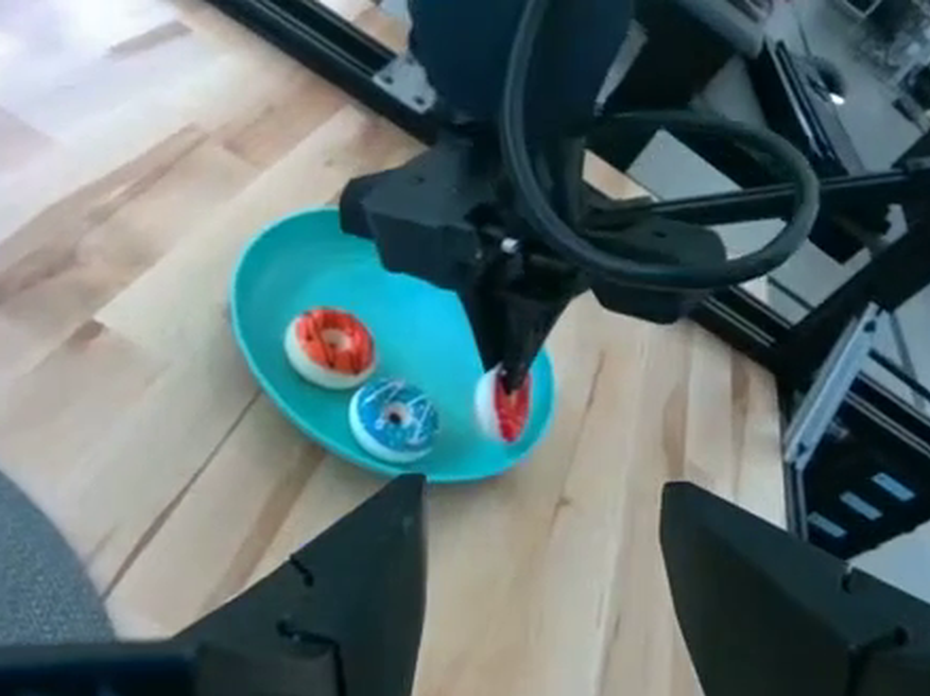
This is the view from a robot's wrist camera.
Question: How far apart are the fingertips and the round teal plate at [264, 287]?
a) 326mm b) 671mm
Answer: a)

